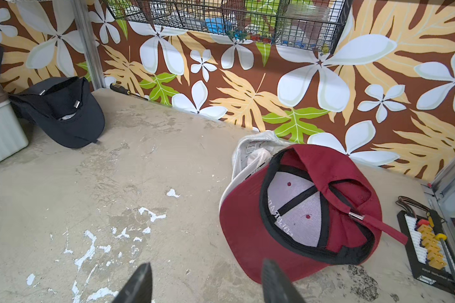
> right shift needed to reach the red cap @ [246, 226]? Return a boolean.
true
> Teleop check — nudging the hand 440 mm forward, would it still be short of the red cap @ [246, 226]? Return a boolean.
false
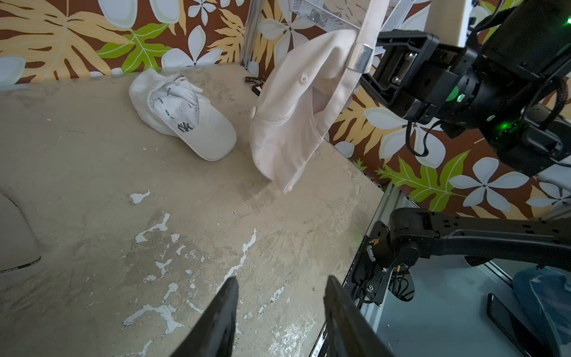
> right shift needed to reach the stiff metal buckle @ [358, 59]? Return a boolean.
true
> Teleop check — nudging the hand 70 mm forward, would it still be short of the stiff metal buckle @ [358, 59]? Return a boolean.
true
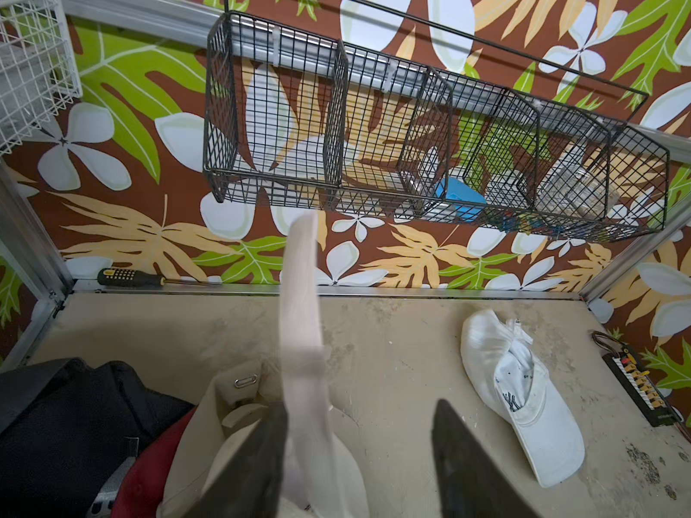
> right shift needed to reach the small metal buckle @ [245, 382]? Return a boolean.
false
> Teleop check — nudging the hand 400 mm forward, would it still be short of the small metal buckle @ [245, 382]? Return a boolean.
false
